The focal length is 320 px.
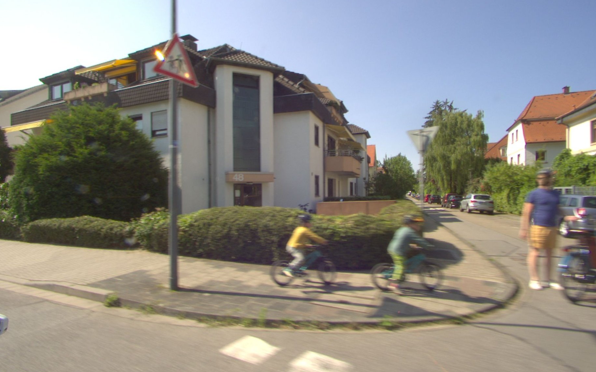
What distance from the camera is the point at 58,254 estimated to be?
8051mm

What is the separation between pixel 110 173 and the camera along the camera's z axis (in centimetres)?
1070

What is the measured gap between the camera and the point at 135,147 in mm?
11511

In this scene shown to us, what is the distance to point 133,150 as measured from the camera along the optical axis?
11674mm

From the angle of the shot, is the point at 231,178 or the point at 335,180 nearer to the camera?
the point at 231,178

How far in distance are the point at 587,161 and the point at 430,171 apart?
88.0ft

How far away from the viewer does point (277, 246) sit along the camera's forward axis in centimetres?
629

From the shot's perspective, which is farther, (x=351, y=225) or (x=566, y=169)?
(x=566, y=169)

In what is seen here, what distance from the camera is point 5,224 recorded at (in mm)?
10679

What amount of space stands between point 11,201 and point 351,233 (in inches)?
457

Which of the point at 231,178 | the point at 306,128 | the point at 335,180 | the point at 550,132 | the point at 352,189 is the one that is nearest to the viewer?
the point at 231,178

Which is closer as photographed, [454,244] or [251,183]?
[454,244]

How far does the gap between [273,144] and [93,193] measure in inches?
365

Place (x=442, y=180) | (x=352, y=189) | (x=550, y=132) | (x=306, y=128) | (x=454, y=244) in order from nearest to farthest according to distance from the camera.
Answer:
(x=454, y=244)
(x=306, y=128)
(x=352, y=189)
(x=550, y=132)
(x=442, y=180)

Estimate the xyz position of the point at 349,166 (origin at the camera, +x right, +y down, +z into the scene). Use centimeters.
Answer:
(319, -113, 2005)

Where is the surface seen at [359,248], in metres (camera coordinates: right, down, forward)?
(1.13, 1.10, 5.88)

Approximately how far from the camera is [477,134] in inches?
1901

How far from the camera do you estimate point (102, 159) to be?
10417 mm

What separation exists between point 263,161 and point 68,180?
8587mm

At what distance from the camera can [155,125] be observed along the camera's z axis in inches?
601

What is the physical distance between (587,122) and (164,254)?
31.0 meters

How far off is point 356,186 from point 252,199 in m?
18.0

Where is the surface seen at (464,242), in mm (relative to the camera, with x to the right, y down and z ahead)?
(4944, 1635, 9606)
